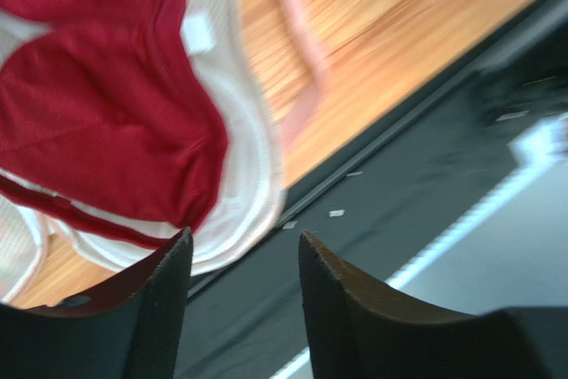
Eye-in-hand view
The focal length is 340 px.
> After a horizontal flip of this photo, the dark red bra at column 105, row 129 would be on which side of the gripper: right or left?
right
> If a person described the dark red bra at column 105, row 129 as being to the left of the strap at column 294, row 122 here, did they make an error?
no
